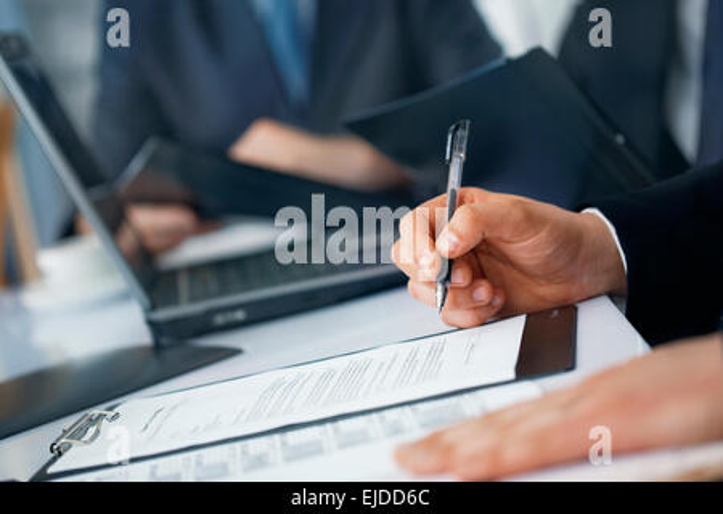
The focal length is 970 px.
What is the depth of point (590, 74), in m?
0.87
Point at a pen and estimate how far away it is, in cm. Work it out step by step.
Location: (452, 195)
Edges: (441, 310), (461, 121)
Size in pixels = sqrt((461 - 441)^2 + (310 - 121)^2) = 190 px
Real size ≈ 12.8 cm
Distance = focal length * real size / size in pixels = 970 * 12.8 / 190 = 65.3 cm
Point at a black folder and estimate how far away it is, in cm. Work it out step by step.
Location: (514, 132)
Edges: (347, 122), (653, 174)
Size in pixels = sqrt((653 - 347)^2 + (174 - 122)^2) = 310 px
Real size ≈ 27.6 cm
Distance = focal length * real size / size in pixels = 970 * 27.6 / 310 = 86.4 cm
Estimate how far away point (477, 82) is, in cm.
81.3
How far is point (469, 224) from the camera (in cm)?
62.8
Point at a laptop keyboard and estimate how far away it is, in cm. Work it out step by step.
Location: (236, 278)
Edges: (155, 288), (362, 265)
Size in pixels = sqrt((362 - 155)^2 + (288 - 265)^2) = 208 px
Real size ≈ 19.7 cm
Distance = focal length * real size / size in pixels = 970 * 19.7 / 208 = 91.9 cm
